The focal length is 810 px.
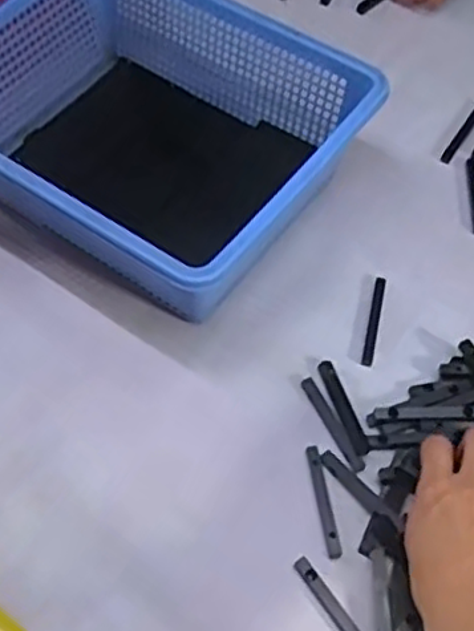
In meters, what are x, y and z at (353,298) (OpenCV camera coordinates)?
(0.088, -0.013, 0.610)

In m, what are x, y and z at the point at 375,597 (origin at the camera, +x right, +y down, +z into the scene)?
(0.085, 0.174, 0.489)

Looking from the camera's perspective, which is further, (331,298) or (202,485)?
(331,298)

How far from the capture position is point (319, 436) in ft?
1.81

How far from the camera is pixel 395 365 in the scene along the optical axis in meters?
0.58

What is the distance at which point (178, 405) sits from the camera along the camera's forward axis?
1.833 feet

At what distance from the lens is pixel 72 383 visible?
57.9 centimetres

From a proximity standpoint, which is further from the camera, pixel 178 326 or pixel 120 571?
pixel 178 326

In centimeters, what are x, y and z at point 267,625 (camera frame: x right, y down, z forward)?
(1.9, 19.2, 48.9)

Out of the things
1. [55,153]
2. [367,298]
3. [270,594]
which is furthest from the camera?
[55,153]

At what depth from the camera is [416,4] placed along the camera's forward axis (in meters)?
0.79

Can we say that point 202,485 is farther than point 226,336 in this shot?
No

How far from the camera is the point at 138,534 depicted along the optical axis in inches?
20.14

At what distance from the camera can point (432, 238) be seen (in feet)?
2.12

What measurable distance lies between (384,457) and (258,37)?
340 millimetres

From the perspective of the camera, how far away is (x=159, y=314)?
0.61m

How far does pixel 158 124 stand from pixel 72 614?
40.8 cm

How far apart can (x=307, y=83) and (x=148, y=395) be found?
0.28 m

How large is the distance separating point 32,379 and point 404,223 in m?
0.32

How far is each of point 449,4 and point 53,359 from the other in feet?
1.69

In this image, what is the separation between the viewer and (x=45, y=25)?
68.0cm

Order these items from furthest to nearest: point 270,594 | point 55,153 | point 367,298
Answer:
point 55,153
point 367,298
point 270,594

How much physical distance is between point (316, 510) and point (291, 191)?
212mm
